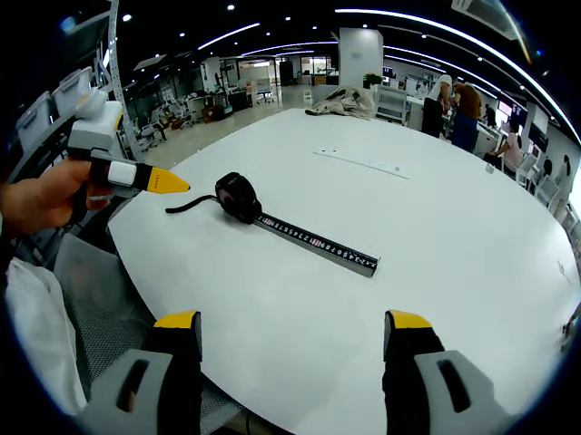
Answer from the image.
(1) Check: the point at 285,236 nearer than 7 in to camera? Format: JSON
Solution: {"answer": false}
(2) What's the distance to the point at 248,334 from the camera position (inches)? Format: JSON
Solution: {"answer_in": 8.6}
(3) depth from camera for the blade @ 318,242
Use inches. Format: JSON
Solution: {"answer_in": 12.1}
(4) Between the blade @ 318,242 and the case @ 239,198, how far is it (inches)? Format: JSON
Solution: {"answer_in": 6.1}
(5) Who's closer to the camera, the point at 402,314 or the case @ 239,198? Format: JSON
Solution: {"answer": "point at 402,314"}
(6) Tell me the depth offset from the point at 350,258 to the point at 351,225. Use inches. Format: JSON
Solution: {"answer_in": 2.6}
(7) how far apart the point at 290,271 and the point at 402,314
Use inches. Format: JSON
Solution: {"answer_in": 8.0}
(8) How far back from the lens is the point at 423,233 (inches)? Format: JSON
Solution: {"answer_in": 12.5}
